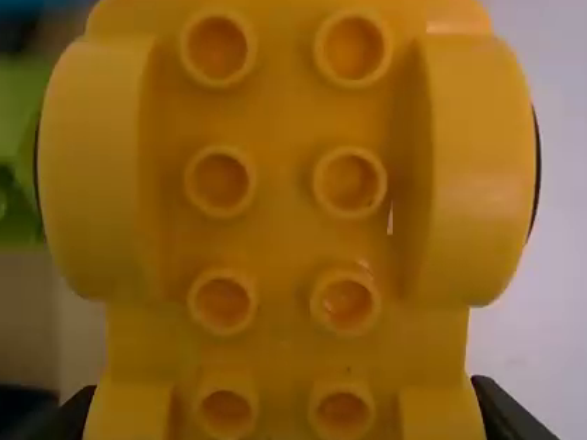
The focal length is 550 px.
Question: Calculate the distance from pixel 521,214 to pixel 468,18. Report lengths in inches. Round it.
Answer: about 1 in

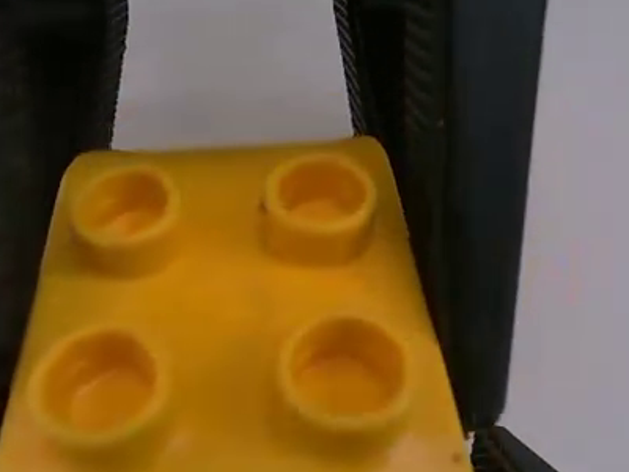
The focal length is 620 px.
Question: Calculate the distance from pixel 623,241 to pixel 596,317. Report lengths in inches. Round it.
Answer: about 1 in

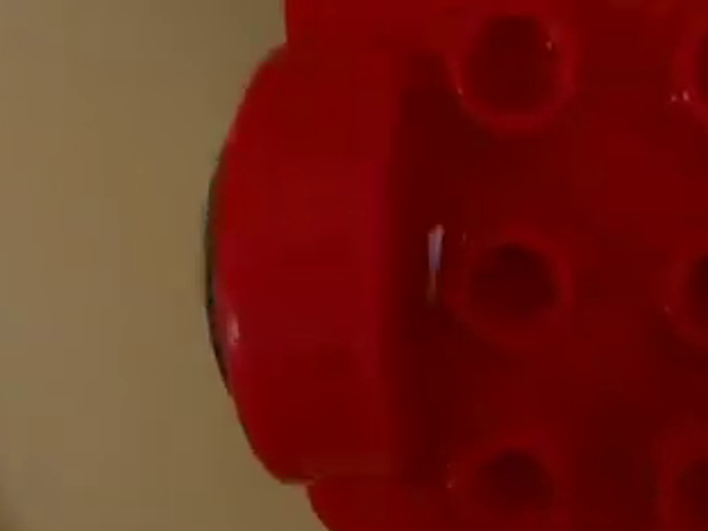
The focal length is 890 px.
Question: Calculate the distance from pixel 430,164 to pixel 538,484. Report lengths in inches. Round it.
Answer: about 1 in

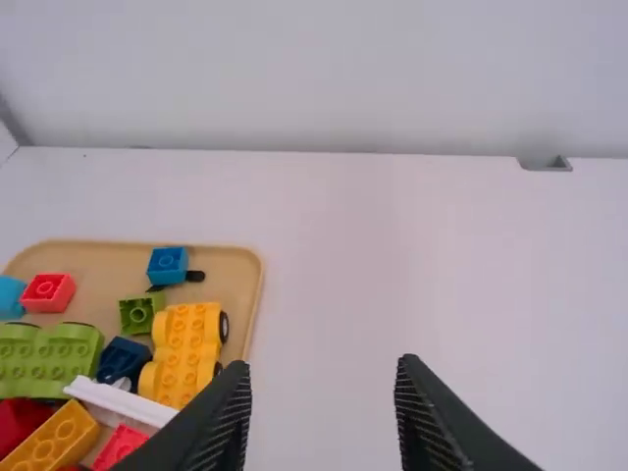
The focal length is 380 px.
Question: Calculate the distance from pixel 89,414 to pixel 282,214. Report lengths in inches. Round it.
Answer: about 11 in

